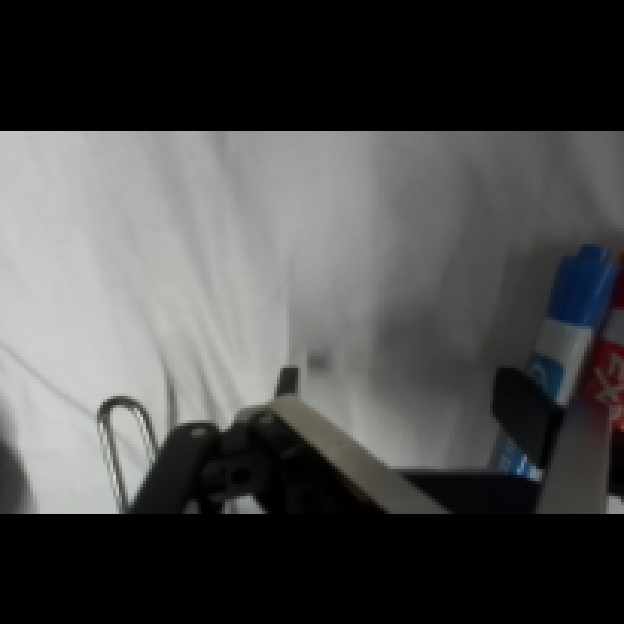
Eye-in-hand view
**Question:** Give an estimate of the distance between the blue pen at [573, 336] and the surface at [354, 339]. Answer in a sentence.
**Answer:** A straight line from the blue pen at [573, 336] to the surface at [354, 339] would be 3.2 inches long.

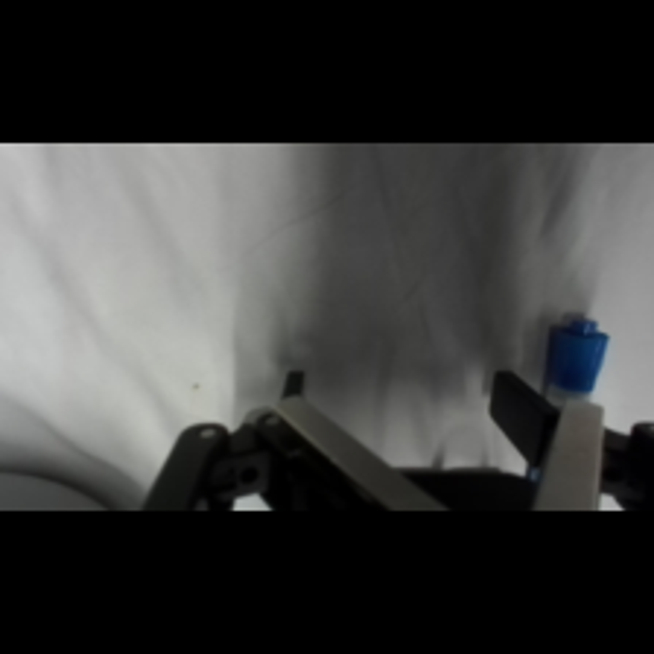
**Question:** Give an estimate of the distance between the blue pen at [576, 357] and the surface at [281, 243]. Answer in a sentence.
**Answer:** A straight line from the blue pen at [576, 357] to the surface at [281, 243] would be 5.1 inches long.

